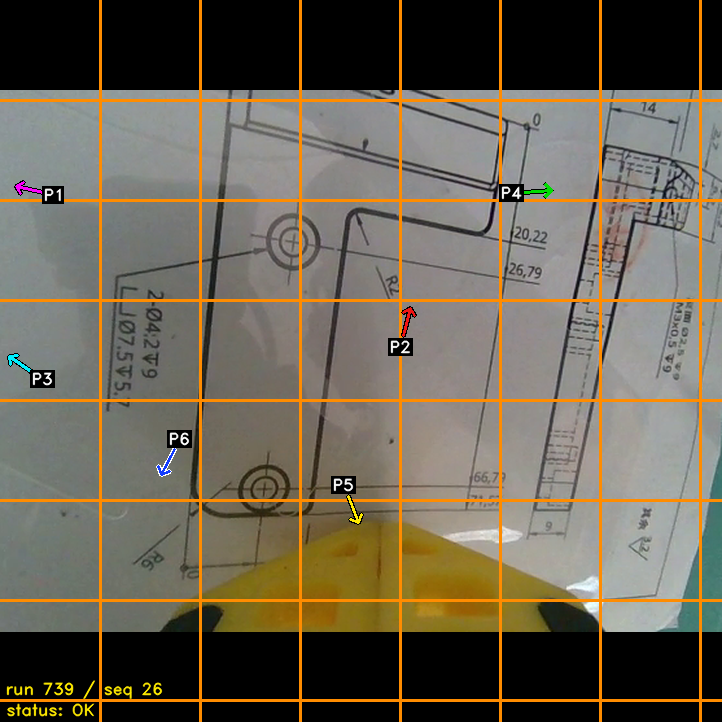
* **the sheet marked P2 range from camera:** 8.6 centimeters
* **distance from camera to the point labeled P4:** 9.1 centimeters
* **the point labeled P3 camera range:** 6.9 centimeters
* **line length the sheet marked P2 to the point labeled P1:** 5.8 centimeters
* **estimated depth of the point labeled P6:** 7.8 centimeters
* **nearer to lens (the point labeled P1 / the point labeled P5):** The point labeled P1
